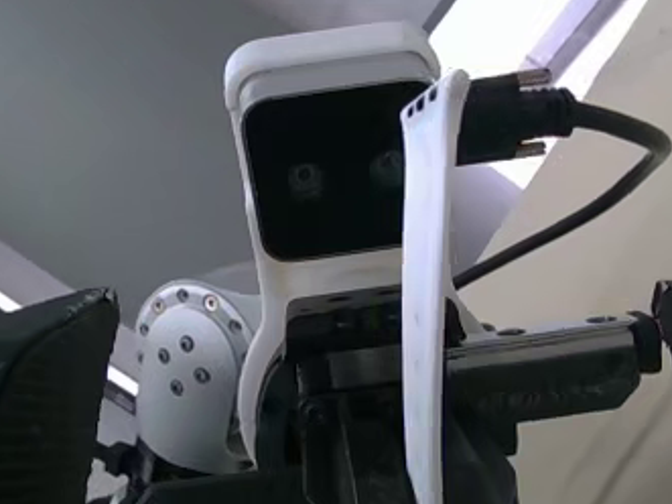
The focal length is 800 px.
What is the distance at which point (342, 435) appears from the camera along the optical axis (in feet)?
0.512

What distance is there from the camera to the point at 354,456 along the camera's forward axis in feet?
0.483

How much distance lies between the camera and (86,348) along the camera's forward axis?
91 millimetres

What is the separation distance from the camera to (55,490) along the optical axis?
7.9 centimetres

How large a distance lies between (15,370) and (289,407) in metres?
0.114

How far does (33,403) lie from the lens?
0.242ft

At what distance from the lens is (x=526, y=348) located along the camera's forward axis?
0.171 m

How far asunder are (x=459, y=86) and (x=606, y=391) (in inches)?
3.27

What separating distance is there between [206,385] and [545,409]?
0.142 m

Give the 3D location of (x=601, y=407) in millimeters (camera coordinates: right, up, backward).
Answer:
(55, -32, -169)

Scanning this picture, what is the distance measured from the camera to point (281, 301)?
0.627 feet

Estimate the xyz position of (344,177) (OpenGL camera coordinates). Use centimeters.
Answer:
(0.2, 1.7, -17.8)

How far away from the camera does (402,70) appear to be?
17.2 centimetres

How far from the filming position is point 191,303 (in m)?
0.275

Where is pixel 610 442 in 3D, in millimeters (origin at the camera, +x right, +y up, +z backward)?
(111, -77, -329)
